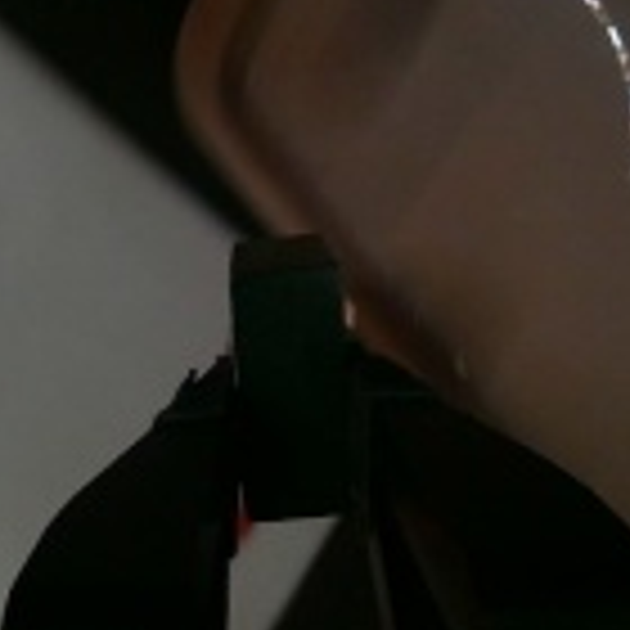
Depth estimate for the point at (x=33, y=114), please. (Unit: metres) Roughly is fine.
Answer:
Approximately 0.21 m
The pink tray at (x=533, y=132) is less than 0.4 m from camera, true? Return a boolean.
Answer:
True
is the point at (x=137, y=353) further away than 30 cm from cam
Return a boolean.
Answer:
False
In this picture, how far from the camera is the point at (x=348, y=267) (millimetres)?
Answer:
Approximately 202 mm
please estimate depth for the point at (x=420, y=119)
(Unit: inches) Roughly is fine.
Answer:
Approximately 8 in
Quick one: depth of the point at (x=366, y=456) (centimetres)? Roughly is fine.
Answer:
Approximately 12 cm
